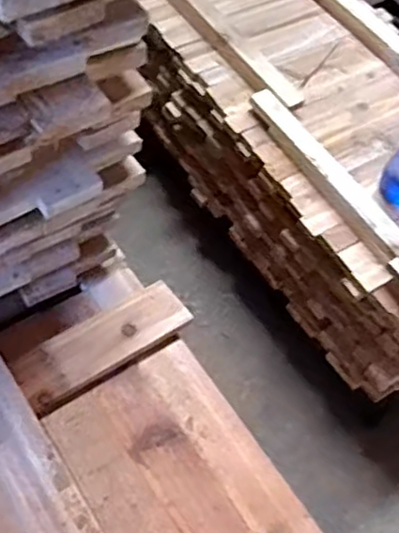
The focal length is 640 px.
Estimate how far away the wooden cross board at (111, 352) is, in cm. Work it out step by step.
Endpoints: (22, 392), (177, 297)
Physical size ≈ 20.3 cm
Size in the image = √((177 - 22)² + (392 - 297)²) = 182 px
Depth = focal length × physical size / size in the image = 640 × 20.3 / 182 = 71.4 cm
